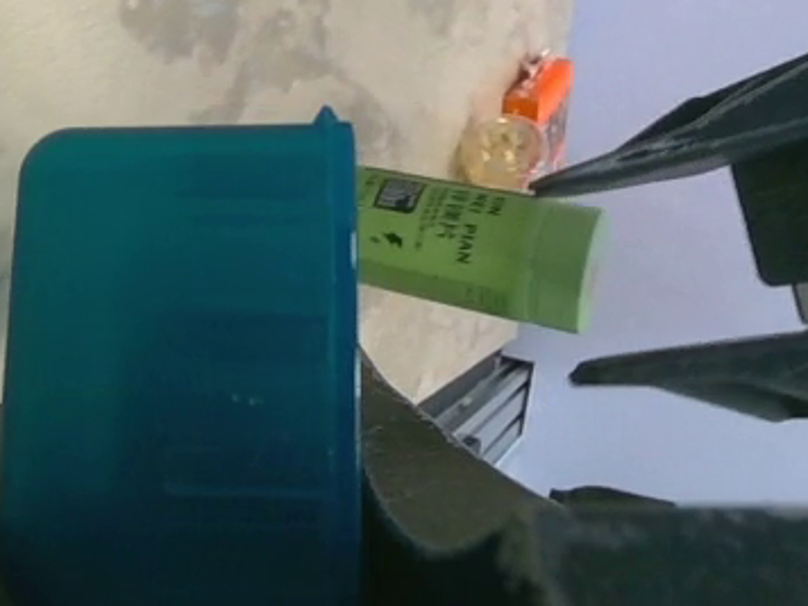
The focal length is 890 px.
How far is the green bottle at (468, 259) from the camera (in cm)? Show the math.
Actual size ≈ 4.6 cm
Opposite edges: (460, 304), (483, 189)
Size in the image = √((483 − 460)² + (304 − 189)²) = 117 px
Depth = focal length × actual size / size in the image = 890 × 4.6 / 117 = 35.0 cm
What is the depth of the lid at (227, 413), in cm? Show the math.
Actual size ≈ 2.8 cm
Opposite edges: (3, 417), (355, 411)
Size in the image = √((355 − 3)² + (417 − 411)²) = 352 px
Depth = focal length × actual size / size in the image = 890 × 2.8 / 352 = 7.1 cm
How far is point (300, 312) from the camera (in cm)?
7.2
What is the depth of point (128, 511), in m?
0.068
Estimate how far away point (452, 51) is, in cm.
48.2
